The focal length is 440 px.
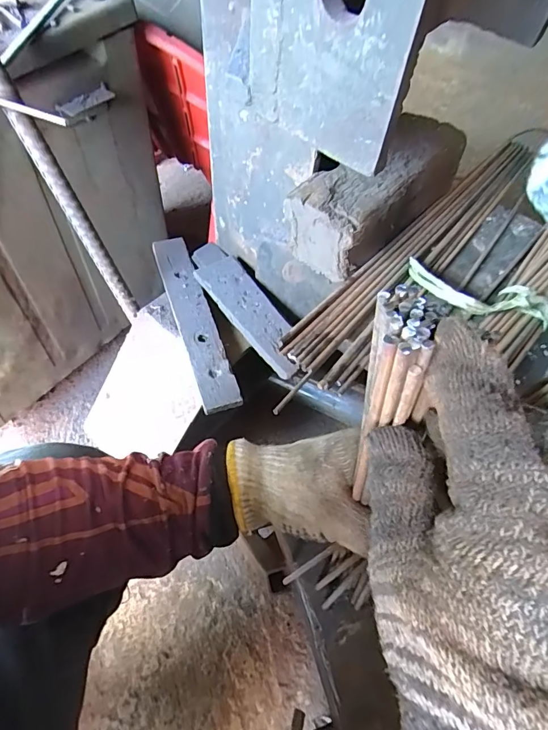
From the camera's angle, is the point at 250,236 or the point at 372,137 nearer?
the point at 372,137

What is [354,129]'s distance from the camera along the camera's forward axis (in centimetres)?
30.7

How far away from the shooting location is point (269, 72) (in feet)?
1.067

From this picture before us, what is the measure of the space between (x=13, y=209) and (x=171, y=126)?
0.363 meters

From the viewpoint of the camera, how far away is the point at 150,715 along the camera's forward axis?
22.87 inches

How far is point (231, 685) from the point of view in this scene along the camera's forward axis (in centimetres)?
60.1

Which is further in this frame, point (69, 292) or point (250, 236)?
point (69, 292)

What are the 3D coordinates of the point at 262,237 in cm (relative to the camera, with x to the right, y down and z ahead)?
(-1.4, -16.2, 56.3)

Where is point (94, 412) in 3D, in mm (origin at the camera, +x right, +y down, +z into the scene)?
(-273, 73, 676)

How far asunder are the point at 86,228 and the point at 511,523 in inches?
20.66

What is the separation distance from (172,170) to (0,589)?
1.134 metres

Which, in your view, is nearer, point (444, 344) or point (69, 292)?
point (444, 344)

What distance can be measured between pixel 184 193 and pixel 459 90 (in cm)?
106.0

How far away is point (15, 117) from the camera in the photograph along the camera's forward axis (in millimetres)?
428

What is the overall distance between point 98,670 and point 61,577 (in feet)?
1.436

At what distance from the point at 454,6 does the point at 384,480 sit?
536mm

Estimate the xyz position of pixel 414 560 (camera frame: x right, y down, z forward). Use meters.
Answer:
(0.054, 0.075, 0.170)

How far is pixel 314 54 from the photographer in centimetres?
29.4

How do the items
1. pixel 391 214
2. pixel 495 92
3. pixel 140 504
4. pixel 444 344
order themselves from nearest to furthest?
pixel 444 344 → pixel 140 504 → pixel 391 214 → pixel 495 92

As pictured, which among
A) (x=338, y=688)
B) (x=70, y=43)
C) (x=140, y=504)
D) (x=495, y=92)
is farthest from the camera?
(x=495, y=92)

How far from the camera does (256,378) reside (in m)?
0.779

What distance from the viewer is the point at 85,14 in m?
0.516

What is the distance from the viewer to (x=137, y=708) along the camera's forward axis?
1.915 feet
